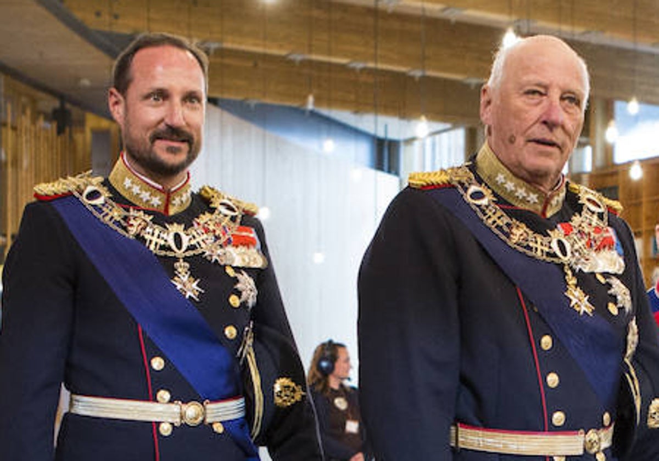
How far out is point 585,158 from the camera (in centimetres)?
536

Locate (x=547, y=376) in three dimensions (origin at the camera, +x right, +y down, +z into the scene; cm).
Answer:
(40, 27, 200)

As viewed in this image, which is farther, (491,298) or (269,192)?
(269,192)

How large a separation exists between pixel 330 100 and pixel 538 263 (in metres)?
6.34

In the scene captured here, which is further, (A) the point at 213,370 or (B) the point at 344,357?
(B) the point at 344,357

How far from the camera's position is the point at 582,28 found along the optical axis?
704 centimetres

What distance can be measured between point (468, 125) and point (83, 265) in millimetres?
4151

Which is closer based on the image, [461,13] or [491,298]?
[491,298]

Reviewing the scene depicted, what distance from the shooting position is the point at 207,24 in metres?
8.34

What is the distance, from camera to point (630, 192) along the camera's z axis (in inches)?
213

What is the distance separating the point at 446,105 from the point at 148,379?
504 cm

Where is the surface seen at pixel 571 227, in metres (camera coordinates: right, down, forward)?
(0.50, -0.01, 2.25)

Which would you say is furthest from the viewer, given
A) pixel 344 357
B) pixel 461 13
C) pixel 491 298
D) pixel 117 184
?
pixel 461 13

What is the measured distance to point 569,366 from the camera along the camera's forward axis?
2023 millimetres

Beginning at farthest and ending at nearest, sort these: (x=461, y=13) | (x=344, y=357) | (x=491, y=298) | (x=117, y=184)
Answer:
1. (x=461, y=13)
2. (x=344, y=357)
3. (x=117, y=184)
4. (x=491, y=298)

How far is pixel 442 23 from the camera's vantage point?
8125 mm

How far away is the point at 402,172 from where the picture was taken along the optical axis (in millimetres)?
6809

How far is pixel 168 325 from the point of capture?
217cm

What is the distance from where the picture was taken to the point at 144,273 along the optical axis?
2213 millimetres

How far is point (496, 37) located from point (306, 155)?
5.79ft

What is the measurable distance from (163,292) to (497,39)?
520cm

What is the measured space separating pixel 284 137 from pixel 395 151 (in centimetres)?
143

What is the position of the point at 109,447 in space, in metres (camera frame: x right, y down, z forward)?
(-0.42, 0.42, 2.10)
